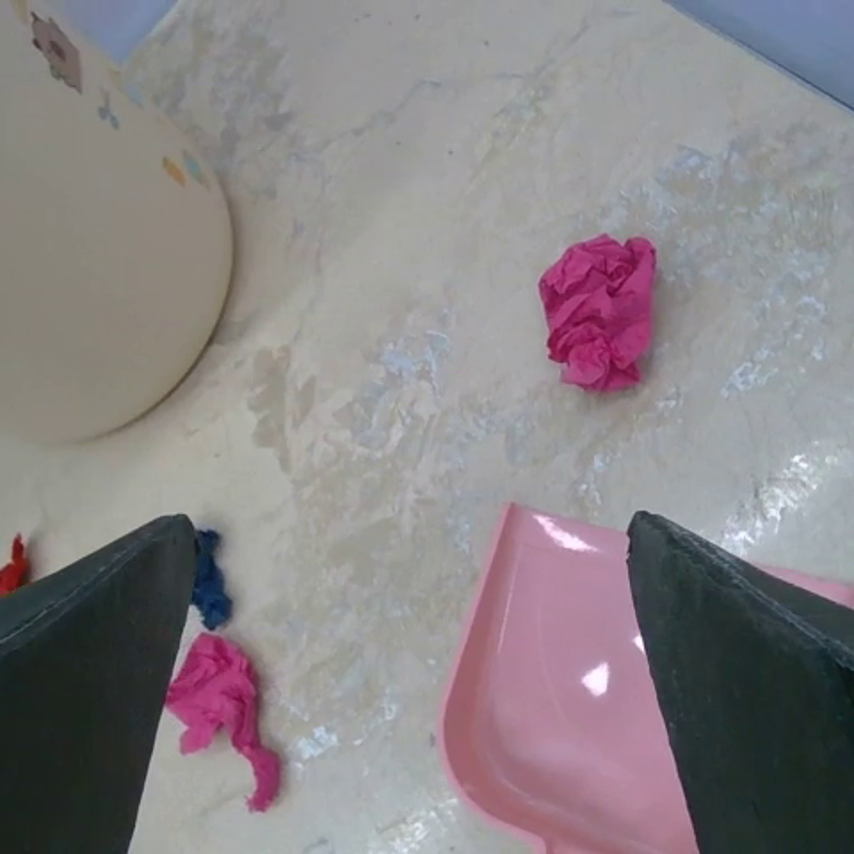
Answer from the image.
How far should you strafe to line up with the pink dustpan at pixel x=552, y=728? Right: 0.060m.
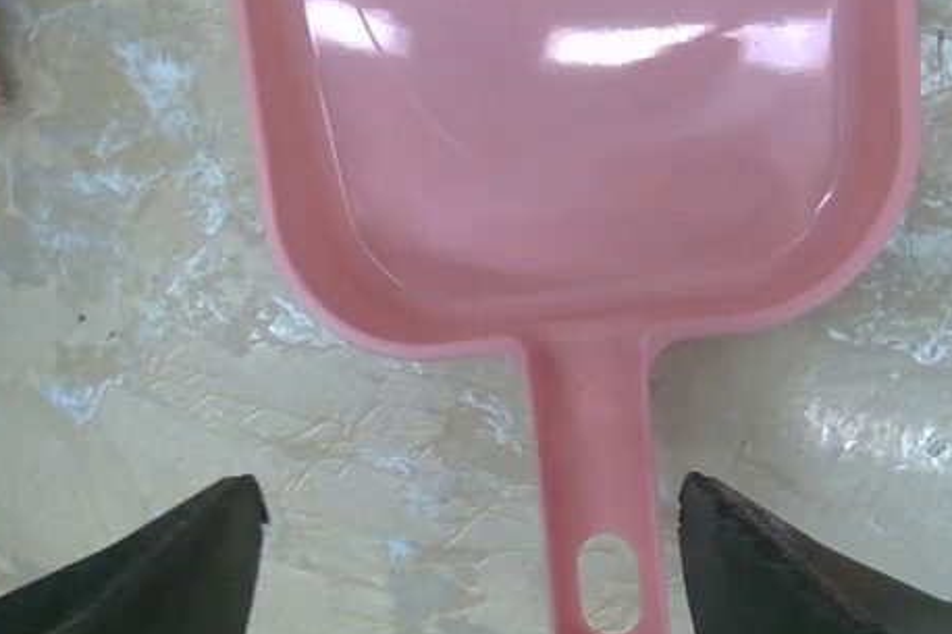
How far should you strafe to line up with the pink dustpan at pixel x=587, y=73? Right: 0.029m.
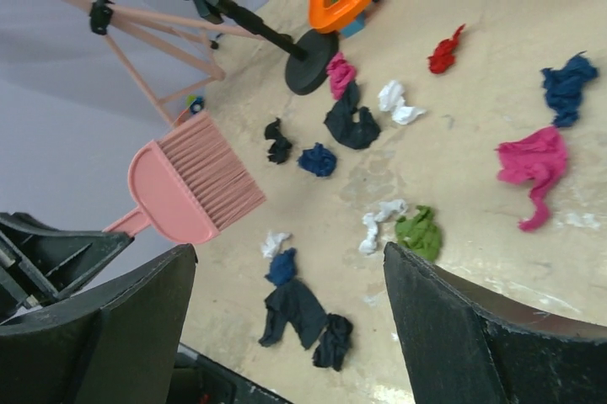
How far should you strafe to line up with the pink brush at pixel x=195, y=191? Left: 0.097m.
